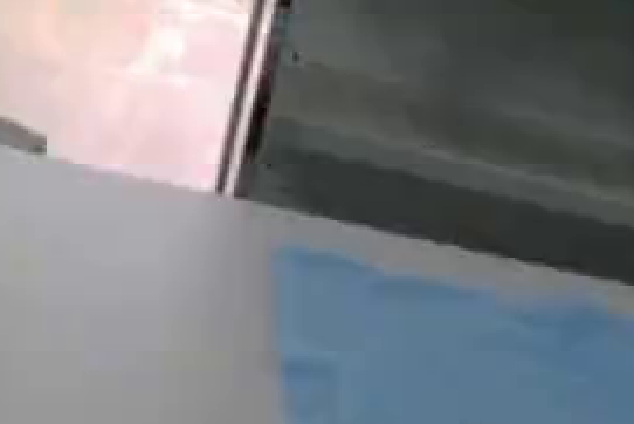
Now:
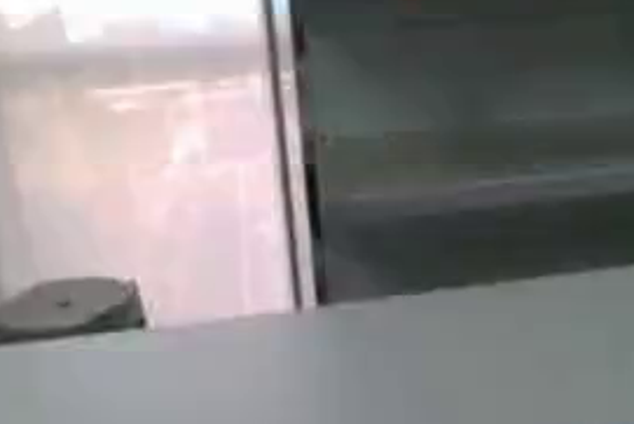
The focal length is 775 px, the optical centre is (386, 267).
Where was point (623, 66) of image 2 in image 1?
[623, 97]
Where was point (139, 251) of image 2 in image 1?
[61, 108]
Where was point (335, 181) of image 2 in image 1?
[290, 99]
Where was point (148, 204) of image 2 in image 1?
[88, 62]
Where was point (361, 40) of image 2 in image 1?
out of view
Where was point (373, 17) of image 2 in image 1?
out of view
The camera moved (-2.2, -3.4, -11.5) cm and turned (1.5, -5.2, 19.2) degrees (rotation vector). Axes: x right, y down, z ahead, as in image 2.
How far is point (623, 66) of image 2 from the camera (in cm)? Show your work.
In image 1: (623, 97)
Lens distortion: small
Without the rotation = (623, 97) rotated by (-1.5, 5.2, -19.2) degrees = (631, 32)
Disparity in y = 32 - 66 = -34 px
Pixels from centre = 32 - 267 = -235 px
Depth = (focal length × move down - pixels from centre × move ahead) / disparity = (775 × (-3.4) - (-235) × (-11.5)) / (-34) = (-2635 - 2702.5) / (-34) = -5337.5 / (-34) = 157.0 cm
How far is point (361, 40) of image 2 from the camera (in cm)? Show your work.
In image 1: out of view, so can't triangulate
Depth ≈ 143.2 cm
